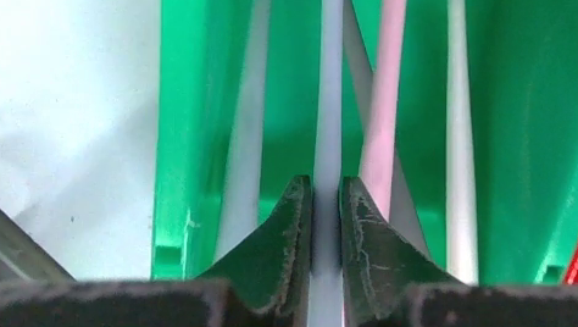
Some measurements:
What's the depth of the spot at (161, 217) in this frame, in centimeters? The range from the camera to the spot at (161, 217) is 13.8 centimeters.
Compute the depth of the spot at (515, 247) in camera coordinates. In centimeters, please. The camera sees the spot at (515, 247) at a depth of 16.3 centimeters.
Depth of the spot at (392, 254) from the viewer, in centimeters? The z-distance from the camera to the spot at (392, 254) is 8.9 centimeters.
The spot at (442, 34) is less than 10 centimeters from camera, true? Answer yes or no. no
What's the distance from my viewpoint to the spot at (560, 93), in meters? Relative to the camera, the spot at (560, 93) sits at a depth of 0.143 meters.
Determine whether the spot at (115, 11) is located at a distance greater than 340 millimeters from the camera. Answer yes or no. no
